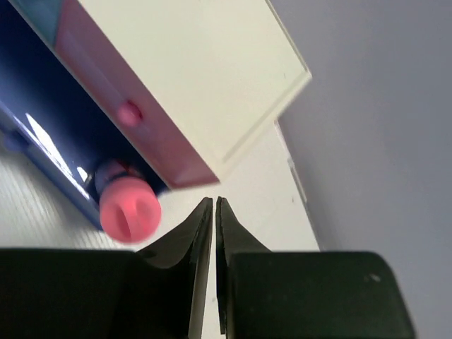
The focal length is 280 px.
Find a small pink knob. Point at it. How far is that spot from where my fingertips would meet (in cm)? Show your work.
Where the fingertips would meet: at (214, 204), depth ≈ 14.9 cm
Small pink knob: at (129, 113), depth ≈ 20.0 cm
Forward = object depth - fingertip depth = 20.0 - 14.9 = 5.1 cm
Right of the fingertips ≈ -6.4 cm
Down from the fingertips ≈ -6.0 cm
Straight-line distance = √(forward² + right² + down²) = √(5.1² + (-6.4)² + (-6.0)²) = 10.1 cm
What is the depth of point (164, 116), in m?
0.183
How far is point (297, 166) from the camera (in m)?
0.531
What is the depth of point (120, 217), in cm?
18.5
